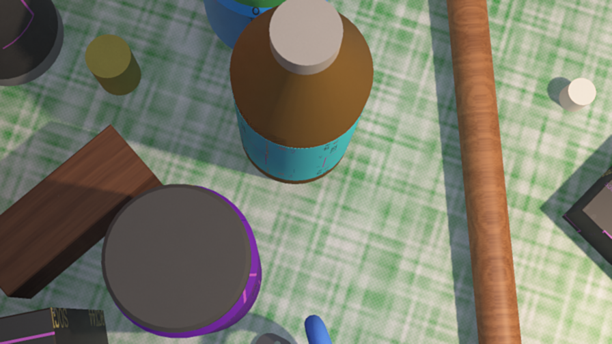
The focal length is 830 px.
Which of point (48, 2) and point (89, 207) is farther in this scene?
point (48, 2)

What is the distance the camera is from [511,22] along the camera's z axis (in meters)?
0.535

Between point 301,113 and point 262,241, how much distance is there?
151mm

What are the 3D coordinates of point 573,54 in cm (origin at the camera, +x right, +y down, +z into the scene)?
(17.1, -7.6, 53.3)

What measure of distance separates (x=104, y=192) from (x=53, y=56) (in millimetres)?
107

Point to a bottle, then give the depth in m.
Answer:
(299,89), 0.361 m

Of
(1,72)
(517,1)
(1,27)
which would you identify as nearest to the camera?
(1,27)

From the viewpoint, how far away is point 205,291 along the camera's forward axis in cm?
35.2

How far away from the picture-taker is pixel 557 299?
505mm

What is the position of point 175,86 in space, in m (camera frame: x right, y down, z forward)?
(-0.081, -0.054, 0.520)

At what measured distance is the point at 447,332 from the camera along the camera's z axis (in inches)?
19.66

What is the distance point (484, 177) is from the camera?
1.610ft

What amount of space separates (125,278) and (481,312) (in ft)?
0.737

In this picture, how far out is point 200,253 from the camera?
1.162 ft

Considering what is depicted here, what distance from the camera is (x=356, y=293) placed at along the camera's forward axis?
50.1cm

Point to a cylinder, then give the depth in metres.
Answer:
[113, 64], 0.481 metres

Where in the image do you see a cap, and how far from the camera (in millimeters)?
(577,95), 510 millimeters

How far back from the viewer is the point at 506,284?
0.481 metres

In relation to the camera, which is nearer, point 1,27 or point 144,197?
point 144,197

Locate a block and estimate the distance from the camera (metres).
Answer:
[68, 213], 0.458 metres

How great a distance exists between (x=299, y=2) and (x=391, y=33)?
20.0cm
